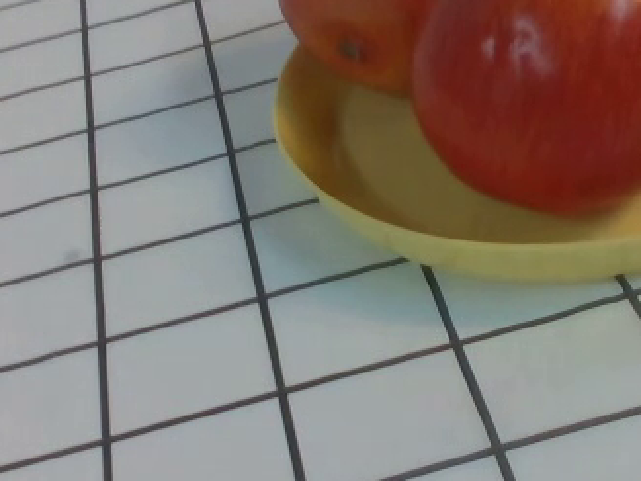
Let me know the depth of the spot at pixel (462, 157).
31.9 cm.
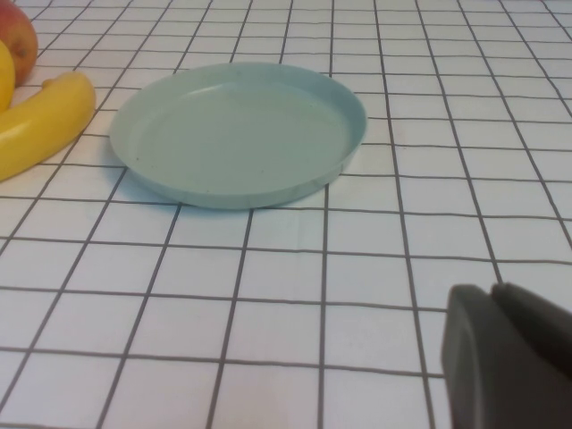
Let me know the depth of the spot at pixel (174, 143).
41.7 cm.
